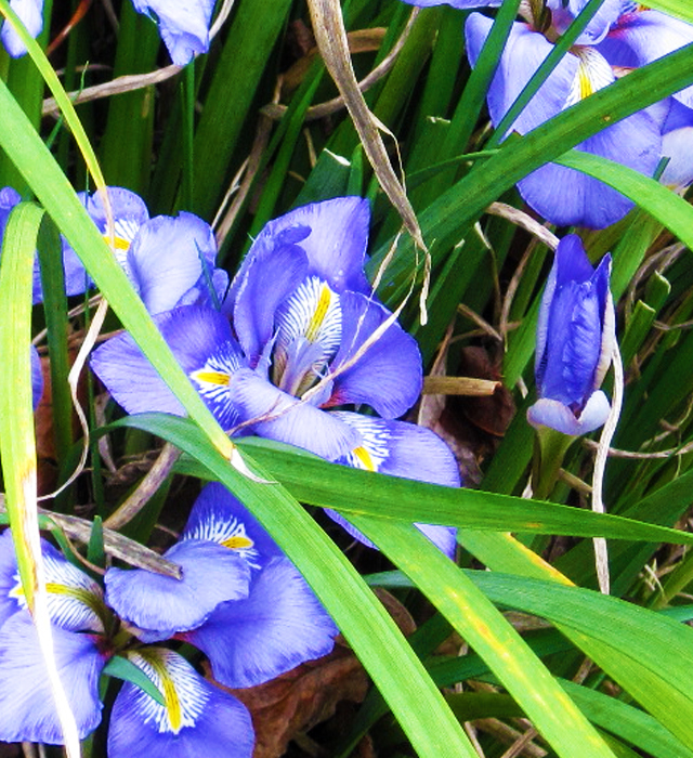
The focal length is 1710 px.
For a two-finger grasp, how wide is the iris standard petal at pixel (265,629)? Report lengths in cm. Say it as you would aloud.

two centimetres

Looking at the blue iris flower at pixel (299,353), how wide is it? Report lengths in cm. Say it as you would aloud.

six centimetres

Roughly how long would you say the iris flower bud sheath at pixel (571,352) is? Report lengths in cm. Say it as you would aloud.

five centimetres

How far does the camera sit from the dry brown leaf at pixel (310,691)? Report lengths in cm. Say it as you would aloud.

thirty-seven centimetres

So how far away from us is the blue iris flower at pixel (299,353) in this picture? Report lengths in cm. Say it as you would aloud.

thirty-three centimetres

